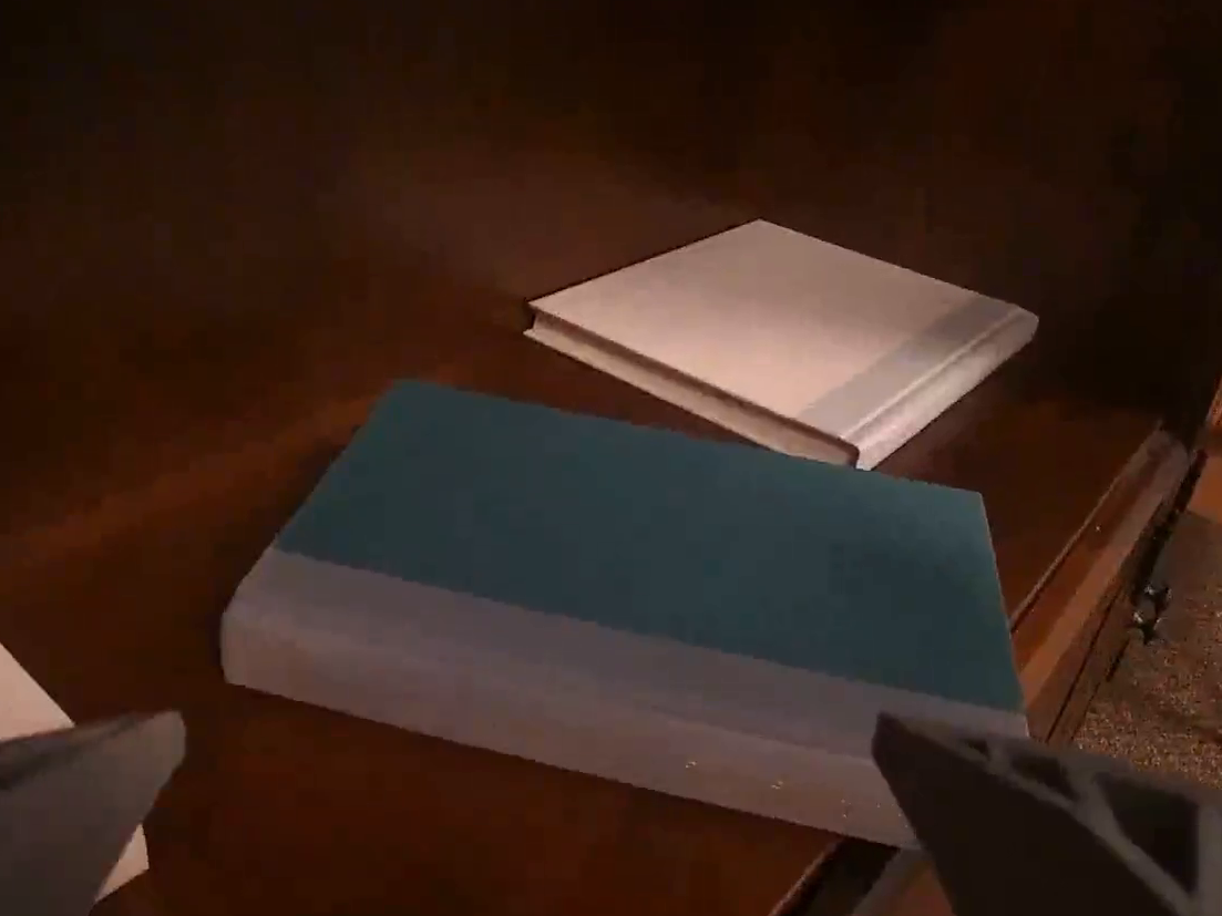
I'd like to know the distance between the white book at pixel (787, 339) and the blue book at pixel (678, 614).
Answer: 26.0 cm
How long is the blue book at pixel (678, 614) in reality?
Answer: 23.9 cm
